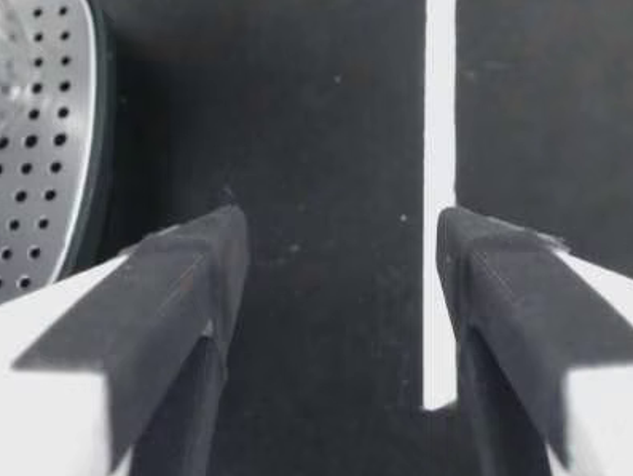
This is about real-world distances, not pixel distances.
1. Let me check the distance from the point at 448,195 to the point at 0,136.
approximately 0.141 metres
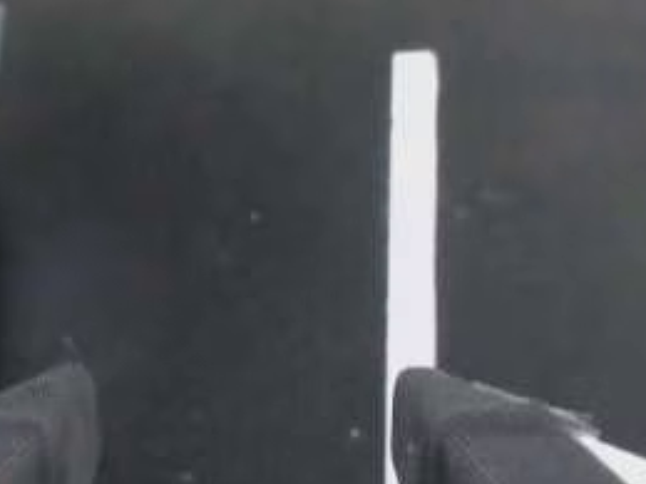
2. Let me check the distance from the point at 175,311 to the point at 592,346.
approximately 0.086 metres
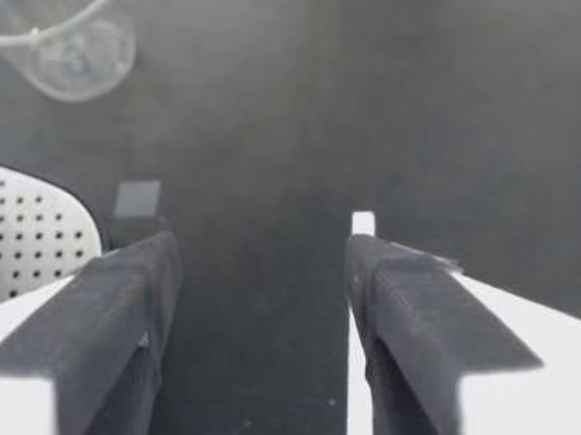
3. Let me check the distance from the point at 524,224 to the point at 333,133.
approximately 0.097 metres
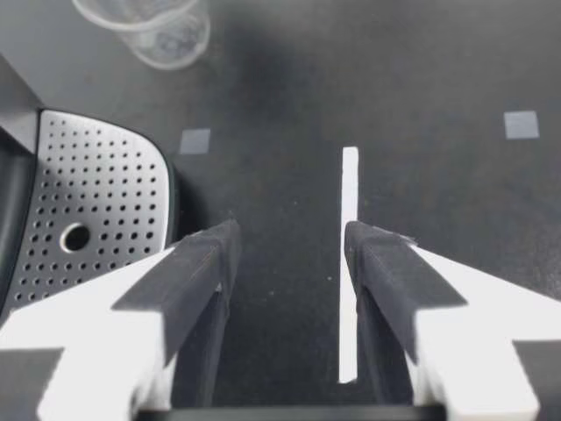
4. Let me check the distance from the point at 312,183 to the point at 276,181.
approximately 0.023 metres
